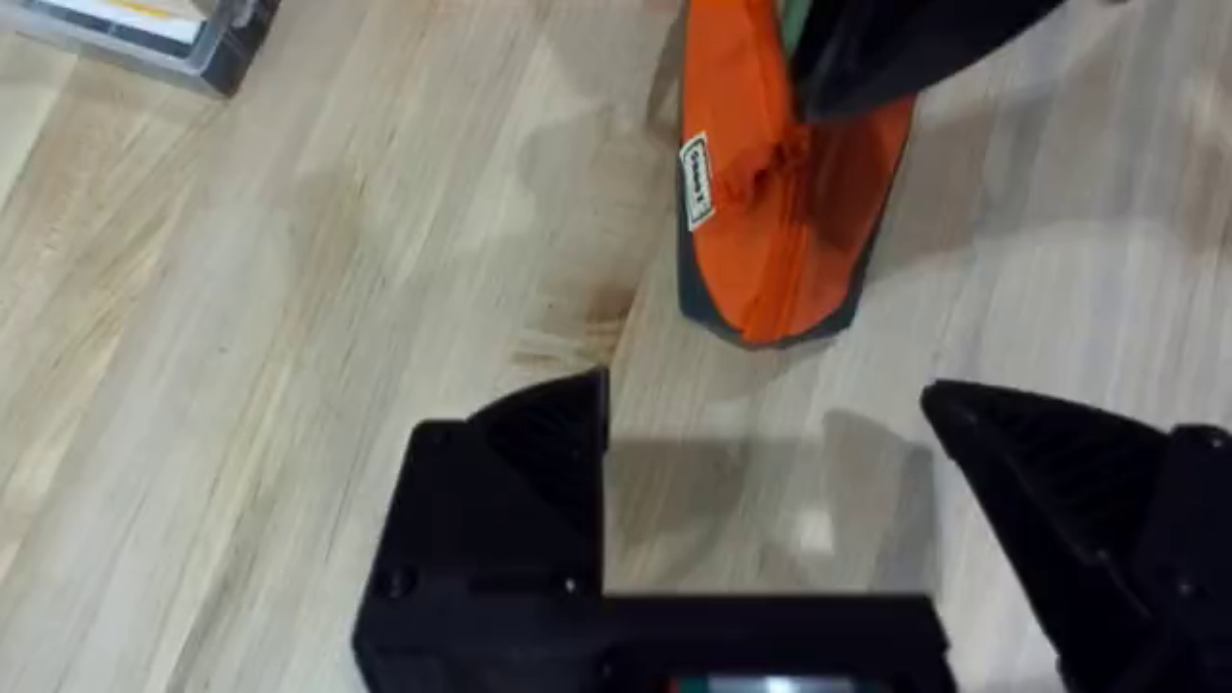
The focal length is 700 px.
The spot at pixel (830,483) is 0 mm above the work surface.
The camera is 318 mm above the work surface.
